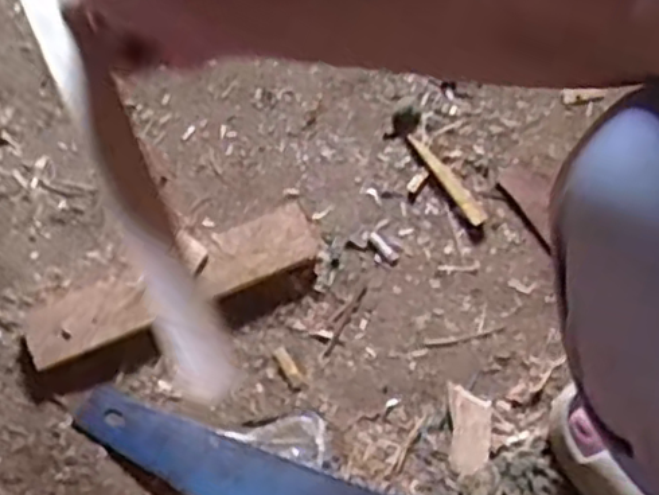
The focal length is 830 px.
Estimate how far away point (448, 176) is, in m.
0.76
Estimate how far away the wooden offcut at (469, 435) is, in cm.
70.0
